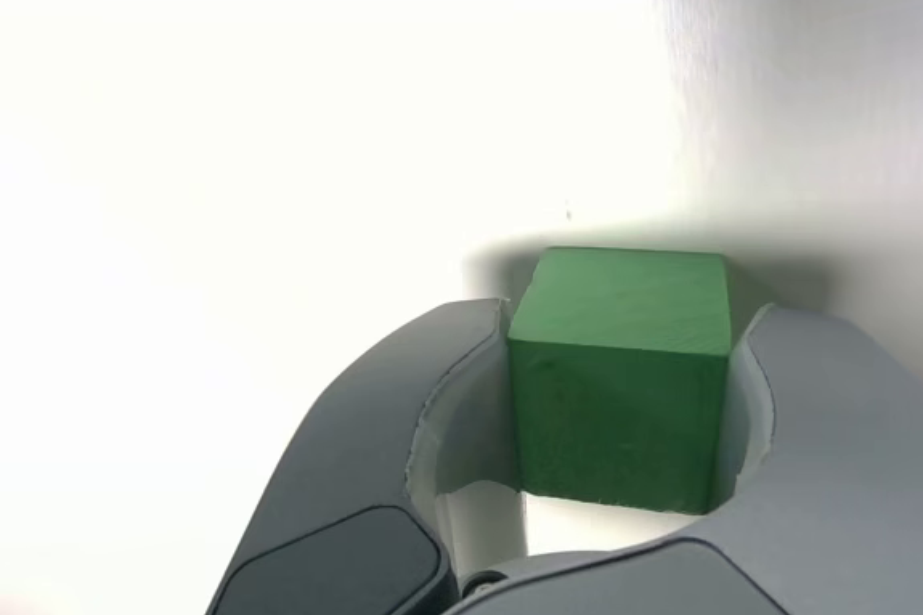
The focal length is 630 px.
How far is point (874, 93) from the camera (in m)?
0.112
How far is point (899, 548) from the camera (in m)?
0.059
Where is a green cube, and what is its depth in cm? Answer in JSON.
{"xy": [623, 371], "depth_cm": 10.5}
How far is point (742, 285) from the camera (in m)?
0.139
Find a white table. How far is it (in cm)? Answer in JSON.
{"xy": [241, 171], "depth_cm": 15.5}
